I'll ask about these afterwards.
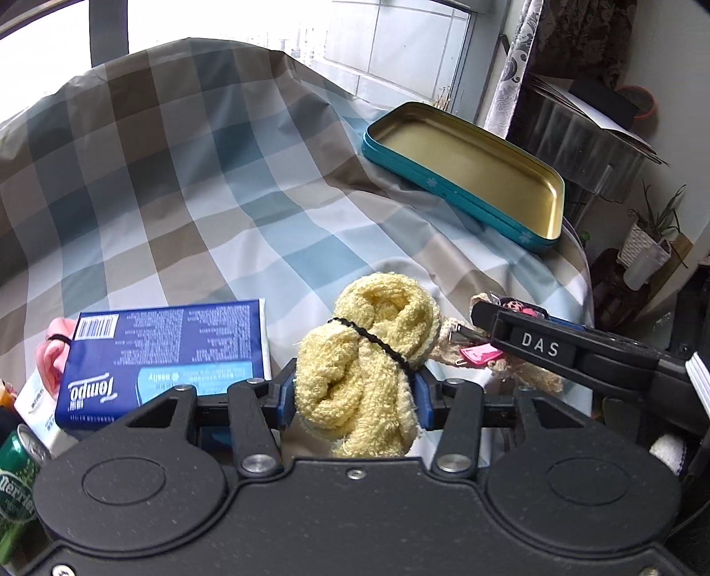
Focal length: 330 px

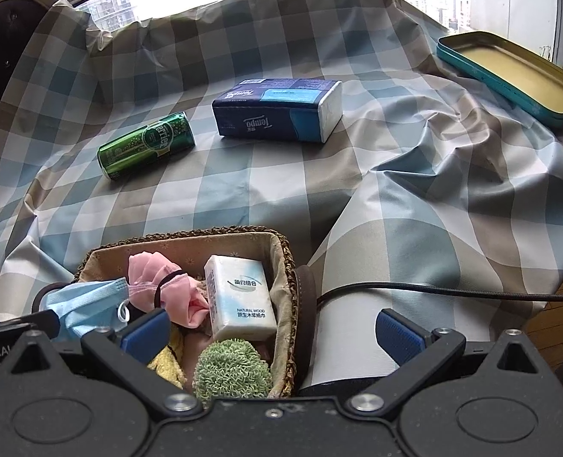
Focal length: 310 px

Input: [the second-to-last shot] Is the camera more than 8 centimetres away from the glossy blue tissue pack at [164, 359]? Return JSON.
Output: {"answer": true}
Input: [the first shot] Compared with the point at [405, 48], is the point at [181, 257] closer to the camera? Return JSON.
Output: {"answer": true}
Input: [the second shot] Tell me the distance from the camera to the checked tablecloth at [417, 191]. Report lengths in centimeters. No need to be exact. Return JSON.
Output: {"answer_cm": 30}
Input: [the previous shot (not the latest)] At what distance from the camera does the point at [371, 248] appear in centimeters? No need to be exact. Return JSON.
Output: {"answer_cm": 35}
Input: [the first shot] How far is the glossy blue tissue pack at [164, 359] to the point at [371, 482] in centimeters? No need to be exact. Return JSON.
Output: {"answer_cm": 18}
